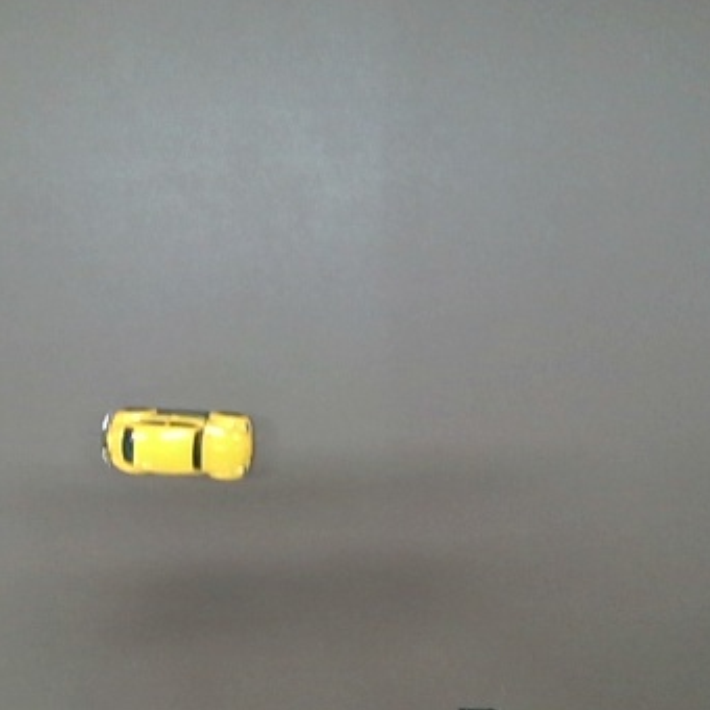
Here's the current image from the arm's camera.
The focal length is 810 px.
Does the car surpass 3 inches in width?
[A] Yes
[B] No
[B]
wondering how long the car is
A rough figure will do.
4 inches.
please estimate depth for the car
[A] 3 inches
[B] 5 inches
[C] 11 inches
[D] 22 inches
[D]
